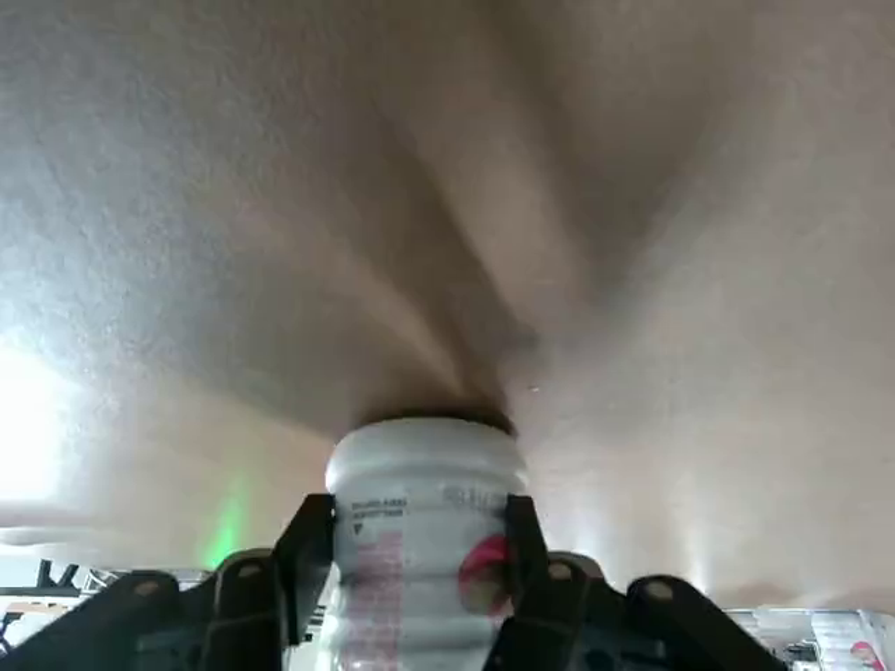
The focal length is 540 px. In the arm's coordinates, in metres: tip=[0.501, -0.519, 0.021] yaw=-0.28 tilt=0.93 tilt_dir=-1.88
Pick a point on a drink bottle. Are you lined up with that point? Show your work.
Drink bottle: pixel (421, 559)
Spot straight below the gripper: (427, 426)
Offset right in the image ≈ 0.002 m
Offset up in the image ≈ 0.025 m, ignoring height (the point only appears below the landing spot because of the viewpoint)
Image right, in the arm's axes = (cos(yaw), sin(yaw)) = (cos(-0.28), sin(-0.28)) = (0.961, -0.276)
Image up, in the arm's axes = (-sin(yaw), cos(yaw)) = (0.276, 0.961)
Move = offset right × image right + offset up × image up = 0.002 × (0.961, -0.276) + 0.025 × (0.276, 0.961) = (0.009, 0.023) m
New position = tip + move = (0.501, -0.519) + (0.009, 0.023) = (0.510, -0.496) m
Length of the move = √(0.009² + 0.023²) = 0.025 m
Lined up (within 0.02 m)? 0.025 ≥ 0.02, so no
